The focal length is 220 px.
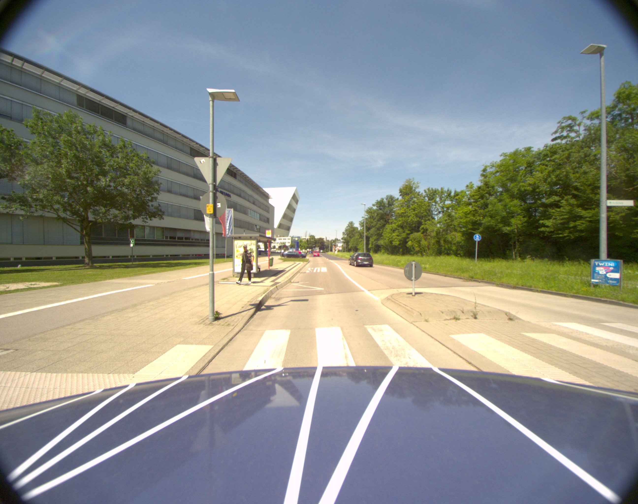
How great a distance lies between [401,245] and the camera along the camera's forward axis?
152ft

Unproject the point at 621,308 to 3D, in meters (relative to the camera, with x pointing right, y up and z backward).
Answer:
(8.77, -1.57, -6.51)

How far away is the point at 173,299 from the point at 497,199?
93.3 ft

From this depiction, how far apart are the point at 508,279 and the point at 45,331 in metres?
16.3

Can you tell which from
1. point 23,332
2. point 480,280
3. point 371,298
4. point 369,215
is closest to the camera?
point 23,332

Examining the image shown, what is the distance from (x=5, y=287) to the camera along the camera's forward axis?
28.7 feet

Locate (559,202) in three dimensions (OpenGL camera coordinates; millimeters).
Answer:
(18518, 4042, -17333)

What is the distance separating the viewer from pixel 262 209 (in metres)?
60.9

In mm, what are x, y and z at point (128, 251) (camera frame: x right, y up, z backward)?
(-23273, 368, -27204)

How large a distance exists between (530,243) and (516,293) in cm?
1576

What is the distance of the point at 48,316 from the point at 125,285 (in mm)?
5147

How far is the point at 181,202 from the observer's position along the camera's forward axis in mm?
32774

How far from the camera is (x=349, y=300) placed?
7845 mm

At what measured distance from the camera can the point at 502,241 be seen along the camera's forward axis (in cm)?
2370

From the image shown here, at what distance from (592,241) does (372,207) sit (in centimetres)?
6275

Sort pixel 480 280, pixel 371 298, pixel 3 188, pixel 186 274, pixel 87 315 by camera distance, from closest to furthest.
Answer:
pixel 87 315 → pixel 371 298 → pixel 480 280 → pixel 186 274 → pixel 3 188

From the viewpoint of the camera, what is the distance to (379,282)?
469 inches

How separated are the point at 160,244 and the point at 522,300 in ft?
121

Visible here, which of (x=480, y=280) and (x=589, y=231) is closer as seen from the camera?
(x=480, y=280)

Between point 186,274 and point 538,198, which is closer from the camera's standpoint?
point 186,274

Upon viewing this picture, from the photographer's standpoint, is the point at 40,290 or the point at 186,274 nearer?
the point at 40,290

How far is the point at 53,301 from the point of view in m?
6.73

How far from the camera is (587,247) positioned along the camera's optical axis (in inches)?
645
